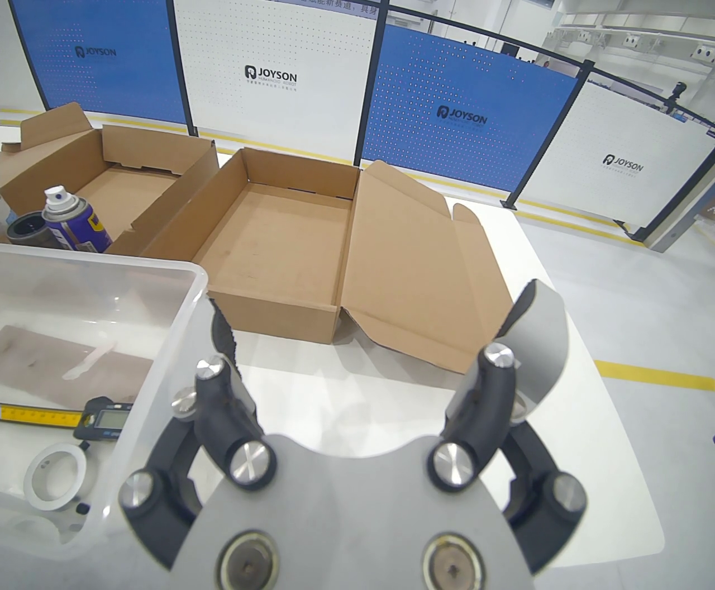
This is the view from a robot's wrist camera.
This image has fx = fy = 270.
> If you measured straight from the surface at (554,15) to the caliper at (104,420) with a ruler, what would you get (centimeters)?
346.8 centimeters
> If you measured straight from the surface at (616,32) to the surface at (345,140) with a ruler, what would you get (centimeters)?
244.5 centimeters
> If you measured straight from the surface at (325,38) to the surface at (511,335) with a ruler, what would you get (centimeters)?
241.8 centimeters
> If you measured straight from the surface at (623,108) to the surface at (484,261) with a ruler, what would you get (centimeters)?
251.3 centimeters
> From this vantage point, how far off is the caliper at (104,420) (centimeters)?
20.7 centimeters
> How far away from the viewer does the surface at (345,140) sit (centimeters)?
225.7 centimeters
